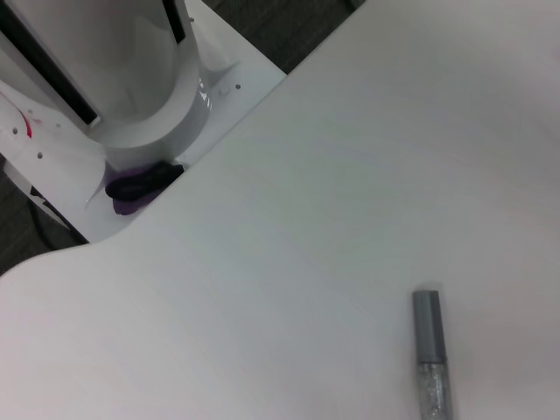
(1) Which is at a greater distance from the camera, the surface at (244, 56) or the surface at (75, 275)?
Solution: the surface at (244, 56)
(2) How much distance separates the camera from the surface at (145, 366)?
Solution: ~25.0 cm
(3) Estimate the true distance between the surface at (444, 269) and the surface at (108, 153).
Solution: ~56.6 cm
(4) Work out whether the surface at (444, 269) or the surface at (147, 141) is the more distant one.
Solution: the surface at (147, 141)
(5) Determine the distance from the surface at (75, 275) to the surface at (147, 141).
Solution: ~46.5 cm
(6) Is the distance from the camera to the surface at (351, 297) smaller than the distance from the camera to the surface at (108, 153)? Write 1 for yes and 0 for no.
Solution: 1
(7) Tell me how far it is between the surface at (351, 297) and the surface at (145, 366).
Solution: ~10.2 cm
